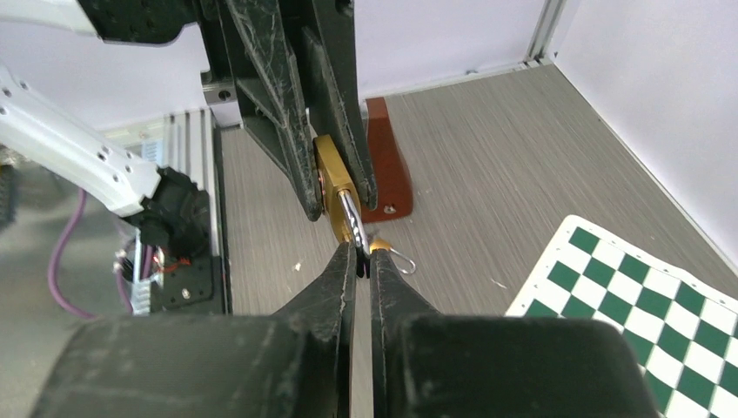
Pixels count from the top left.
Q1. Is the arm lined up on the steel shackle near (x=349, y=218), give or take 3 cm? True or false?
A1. True

